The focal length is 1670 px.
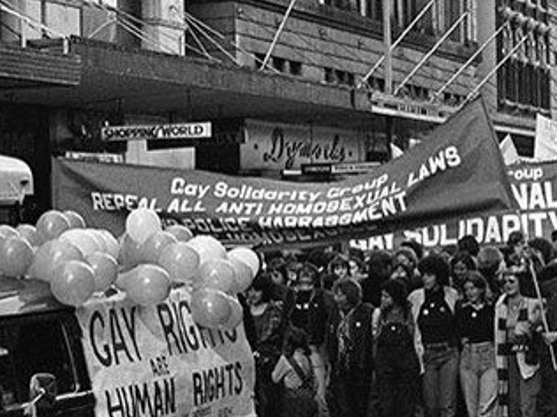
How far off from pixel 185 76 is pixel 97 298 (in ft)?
53.9

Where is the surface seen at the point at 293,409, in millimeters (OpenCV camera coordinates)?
(118, 1588, 13154)

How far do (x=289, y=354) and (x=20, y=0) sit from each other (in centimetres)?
1404

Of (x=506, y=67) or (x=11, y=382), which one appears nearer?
(x=11, y=382)

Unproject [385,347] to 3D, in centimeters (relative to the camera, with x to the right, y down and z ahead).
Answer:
(89, 116, 1385)

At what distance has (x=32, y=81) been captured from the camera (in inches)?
898

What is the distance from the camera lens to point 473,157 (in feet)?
42.9

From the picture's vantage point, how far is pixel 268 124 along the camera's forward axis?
33.9 m

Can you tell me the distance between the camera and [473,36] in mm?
45733

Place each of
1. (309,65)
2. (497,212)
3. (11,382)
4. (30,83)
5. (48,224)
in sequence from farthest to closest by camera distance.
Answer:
(309,65)
(30,83)
(497,212)
(48,224)
(11,382)

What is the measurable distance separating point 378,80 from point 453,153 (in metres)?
28.5

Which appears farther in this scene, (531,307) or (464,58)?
(464,58)

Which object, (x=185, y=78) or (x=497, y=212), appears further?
(x=185, y=78)

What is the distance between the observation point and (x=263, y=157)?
33351 millimetres

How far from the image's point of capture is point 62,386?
28.5 ft

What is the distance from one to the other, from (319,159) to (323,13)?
11.5ft

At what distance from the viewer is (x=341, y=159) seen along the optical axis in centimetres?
3614

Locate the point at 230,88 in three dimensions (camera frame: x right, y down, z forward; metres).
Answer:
(-0.79, -1.95, 27.06)

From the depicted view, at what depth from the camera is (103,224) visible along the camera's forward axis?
41.5ft

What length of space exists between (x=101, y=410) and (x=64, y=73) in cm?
1441

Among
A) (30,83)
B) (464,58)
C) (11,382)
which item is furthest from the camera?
(464,58)

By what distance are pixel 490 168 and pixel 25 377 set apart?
224 inches

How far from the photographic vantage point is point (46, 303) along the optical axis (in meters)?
8.75
